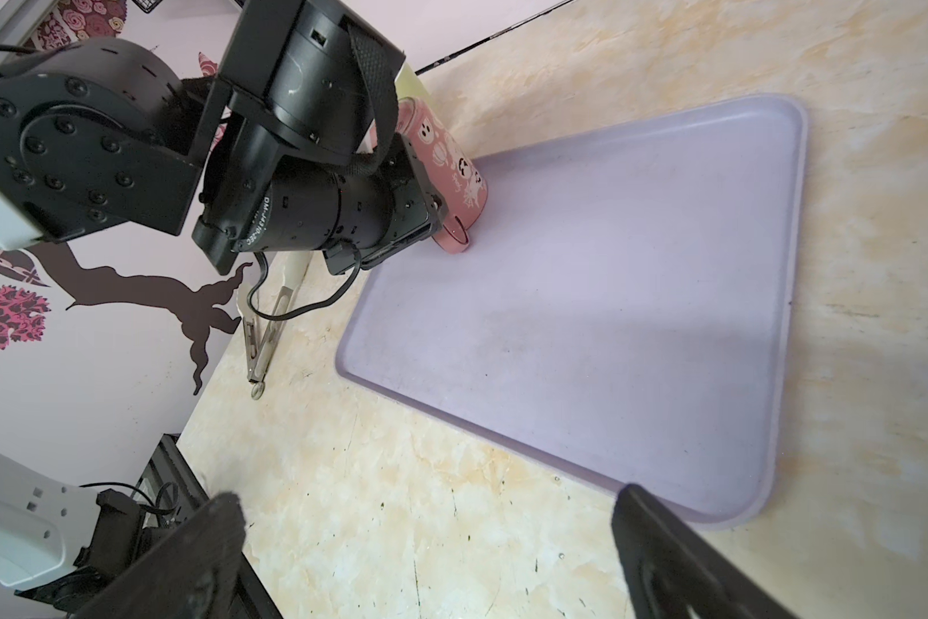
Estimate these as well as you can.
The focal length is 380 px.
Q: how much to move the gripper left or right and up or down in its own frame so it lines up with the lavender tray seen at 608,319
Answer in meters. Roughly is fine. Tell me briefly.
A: Go 0.13 meters to the right and 0.05 meters down.
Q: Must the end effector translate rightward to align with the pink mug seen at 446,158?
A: yes
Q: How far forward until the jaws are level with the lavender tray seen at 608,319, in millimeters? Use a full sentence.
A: Ignoring sideways offset, the lavender tray seen at 608,319 is ahead of the fingertips along the approach axis by 180 millimeters.
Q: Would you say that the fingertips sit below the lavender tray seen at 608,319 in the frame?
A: Yes.
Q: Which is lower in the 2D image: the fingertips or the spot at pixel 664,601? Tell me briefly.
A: The spot at pixel 664,601 is lower in the 2D image.
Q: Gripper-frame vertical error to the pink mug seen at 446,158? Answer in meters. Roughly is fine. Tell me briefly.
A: Move 0.03 meters up.
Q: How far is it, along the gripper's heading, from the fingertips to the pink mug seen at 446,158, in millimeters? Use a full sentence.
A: Measured along the approach axis, the fingertips are short of the pink mug seen at 446,158 by 300 millimeters.
